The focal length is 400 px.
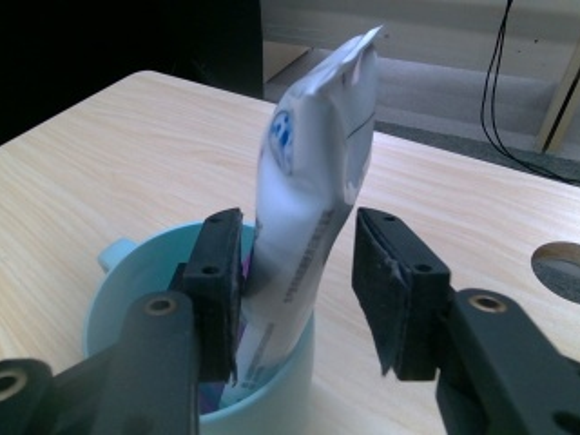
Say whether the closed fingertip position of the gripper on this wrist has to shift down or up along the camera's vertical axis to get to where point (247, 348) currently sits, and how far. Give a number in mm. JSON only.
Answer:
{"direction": "down", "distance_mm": 29}

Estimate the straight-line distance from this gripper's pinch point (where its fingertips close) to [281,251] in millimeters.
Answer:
24

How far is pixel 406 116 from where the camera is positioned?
148.6 cm

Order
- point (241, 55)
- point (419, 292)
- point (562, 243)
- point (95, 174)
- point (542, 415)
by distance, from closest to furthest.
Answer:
point (542, 415) → point (419, 292) → point (562, 243) → point (95, 174) → point (241, 55)

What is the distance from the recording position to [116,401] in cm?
4.8

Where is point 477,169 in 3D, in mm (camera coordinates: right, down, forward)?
(154, -40, 334)

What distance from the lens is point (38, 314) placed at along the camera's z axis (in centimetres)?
26.8

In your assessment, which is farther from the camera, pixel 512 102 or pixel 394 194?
pixel 512 102

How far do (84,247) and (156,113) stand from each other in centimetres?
21.1

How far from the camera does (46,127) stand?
1.520 feet

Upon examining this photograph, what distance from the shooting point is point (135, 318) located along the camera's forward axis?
65 mm

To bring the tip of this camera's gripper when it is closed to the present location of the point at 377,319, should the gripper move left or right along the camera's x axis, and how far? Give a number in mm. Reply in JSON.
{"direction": "right", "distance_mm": 18}

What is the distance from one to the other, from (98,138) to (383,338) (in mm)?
434

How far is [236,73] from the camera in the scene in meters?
1.39

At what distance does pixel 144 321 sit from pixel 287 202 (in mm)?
38

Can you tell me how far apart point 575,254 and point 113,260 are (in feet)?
0.96

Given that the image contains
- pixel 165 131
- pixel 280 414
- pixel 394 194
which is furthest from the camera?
pixel 165 131

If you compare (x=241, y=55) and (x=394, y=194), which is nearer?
(x=394, y=194)

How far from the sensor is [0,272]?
30.1 centimetres

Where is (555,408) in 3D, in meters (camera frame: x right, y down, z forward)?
(0.032, 0.023, 0.050)

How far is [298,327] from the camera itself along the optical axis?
0.339 ft

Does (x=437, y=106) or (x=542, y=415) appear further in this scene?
(x=437, y=106)

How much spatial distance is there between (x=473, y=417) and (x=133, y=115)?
1.571 feet

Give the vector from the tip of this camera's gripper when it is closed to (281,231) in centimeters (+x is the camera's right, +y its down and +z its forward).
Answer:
(-0.3, -0.3, -2.5)

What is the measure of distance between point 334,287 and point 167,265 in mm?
122

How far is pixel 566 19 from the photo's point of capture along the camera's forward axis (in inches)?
40.62

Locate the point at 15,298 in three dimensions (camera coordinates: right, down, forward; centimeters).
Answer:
(-20.6, 6.1, 28.1)
